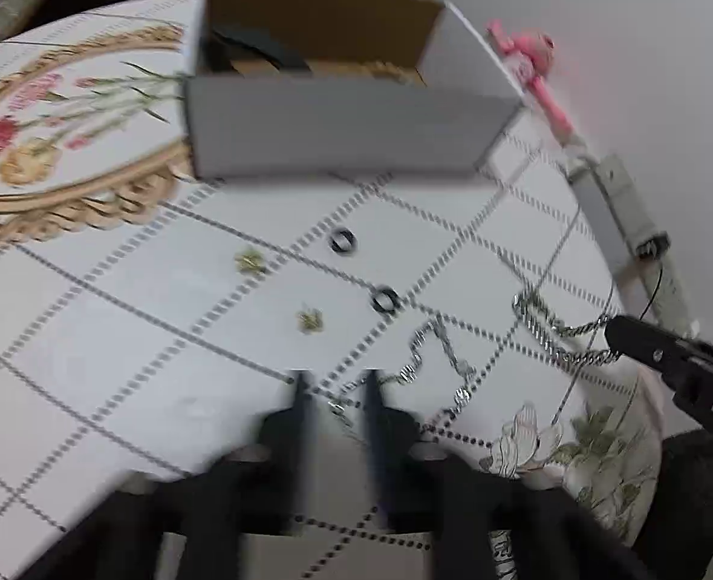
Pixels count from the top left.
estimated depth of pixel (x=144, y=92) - 198 mm
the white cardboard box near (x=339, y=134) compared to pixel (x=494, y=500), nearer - pixel (x=494, y=500)
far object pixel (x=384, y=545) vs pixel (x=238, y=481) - pixel (x=384, y=545)
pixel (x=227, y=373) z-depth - 153 mm
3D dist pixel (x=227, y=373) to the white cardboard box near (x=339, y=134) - 127 mm
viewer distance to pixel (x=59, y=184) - 159 mm
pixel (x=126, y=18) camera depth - 226 mm
